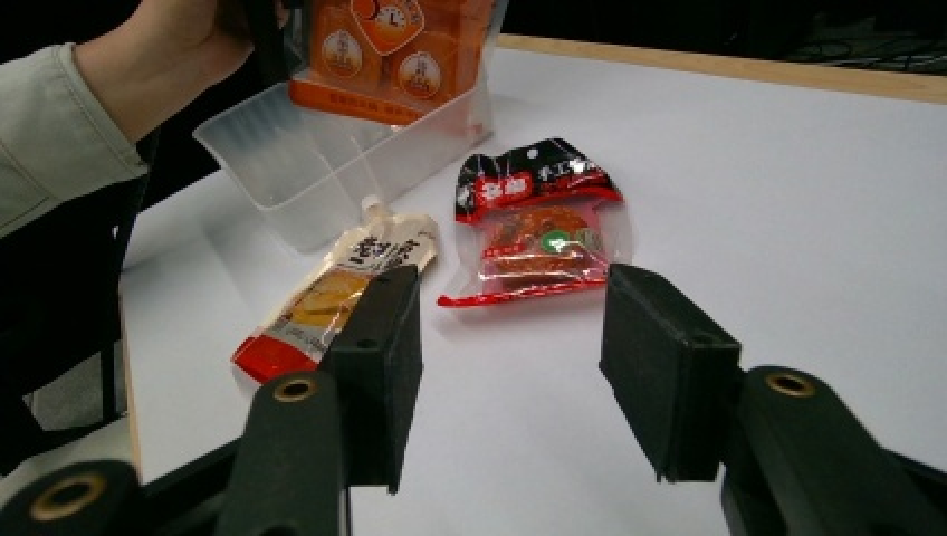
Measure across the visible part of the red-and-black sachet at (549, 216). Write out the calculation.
Real size ≈ 11.7 cm
Endpoints: (456, 232), (624, 205)
Size in pixels = √((624 − 456)² + (232 − 205)²) = 170 px
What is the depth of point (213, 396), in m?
0.30
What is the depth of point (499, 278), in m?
0.28
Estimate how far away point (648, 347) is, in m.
0.08
